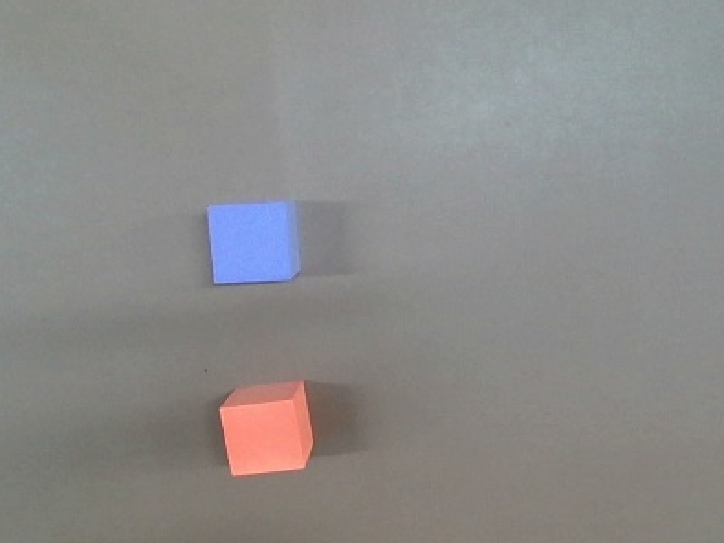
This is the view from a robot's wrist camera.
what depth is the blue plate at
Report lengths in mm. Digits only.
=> Not in the image
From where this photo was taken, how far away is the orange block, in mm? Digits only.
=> 569
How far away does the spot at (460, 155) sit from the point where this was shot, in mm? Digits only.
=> 593
